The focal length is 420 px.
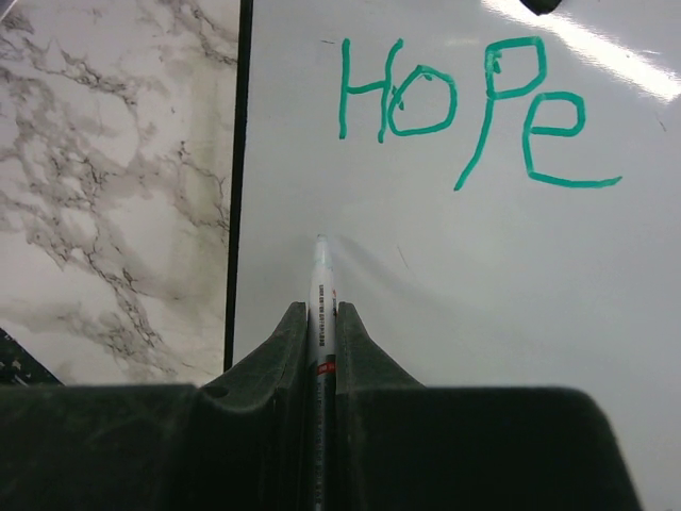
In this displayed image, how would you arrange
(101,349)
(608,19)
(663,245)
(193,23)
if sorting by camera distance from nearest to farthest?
(608,19)
(663,245)
(101,349)
(193,23)

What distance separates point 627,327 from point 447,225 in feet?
0.32

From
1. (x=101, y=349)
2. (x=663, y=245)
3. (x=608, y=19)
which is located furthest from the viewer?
(x=101, y=349)

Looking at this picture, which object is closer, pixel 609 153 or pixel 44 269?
pixel 609 153

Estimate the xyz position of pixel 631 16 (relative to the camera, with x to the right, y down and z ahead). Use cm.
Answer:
(10.5, -8.8, 15.1)

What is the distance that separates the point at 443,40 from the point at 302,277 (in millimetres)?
126

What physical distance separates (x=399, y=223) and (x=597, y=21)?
107 mm

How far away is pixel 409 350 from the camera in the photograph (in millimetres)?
223

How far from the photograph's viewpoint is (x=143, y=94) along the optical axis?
374 mm

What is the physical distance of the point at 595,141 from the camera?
0.542 feet

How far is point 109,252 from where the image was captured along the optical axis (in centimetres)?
35.3

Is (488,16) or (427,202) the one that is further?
(427,202)

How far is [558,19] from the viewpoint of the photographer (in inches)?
6.10

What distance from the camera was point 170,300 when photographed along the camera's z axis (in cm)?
33.8

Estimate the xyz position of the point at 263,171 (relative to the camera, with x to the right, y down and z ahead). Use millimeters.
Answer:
(-39, -41, 202)

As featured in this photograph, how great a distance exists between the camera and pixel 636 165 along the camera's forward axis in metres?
0.17

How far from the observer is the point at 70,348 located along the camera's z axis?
0.34 m

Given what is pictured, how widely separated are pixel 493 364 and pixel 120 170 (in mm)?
337

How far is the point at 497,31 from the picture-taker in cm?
16.0

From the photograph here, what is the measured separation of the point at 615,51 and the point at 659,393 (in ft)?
0.52

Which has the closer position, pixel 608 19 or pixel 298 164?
pixel 608 19

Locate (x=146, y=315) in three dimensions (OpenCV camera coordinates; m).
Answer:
(-0.161, 0.047, 0.339)

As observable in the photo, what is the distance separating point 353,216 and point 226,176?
187 mm
